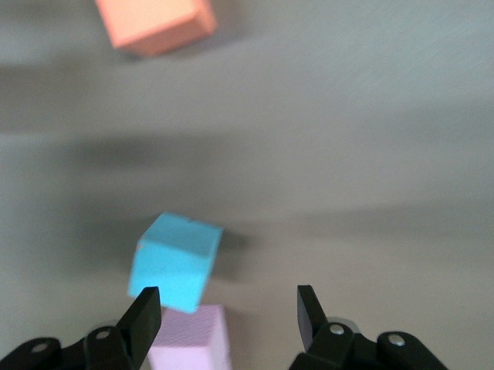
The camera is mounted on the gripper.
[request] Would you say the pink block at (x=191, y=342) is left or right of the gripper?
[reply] Left
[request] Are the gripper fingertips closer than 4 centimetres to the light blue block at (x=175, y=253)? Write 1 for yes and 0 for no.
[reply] 0
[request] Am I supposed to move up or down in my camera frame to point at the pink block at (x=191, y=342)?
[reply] Down
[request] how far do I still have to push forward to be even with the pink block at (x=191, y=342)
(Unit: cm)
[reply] 10.4 centimetres
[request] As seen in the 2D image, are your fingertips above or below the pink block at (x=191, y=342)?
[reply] Above
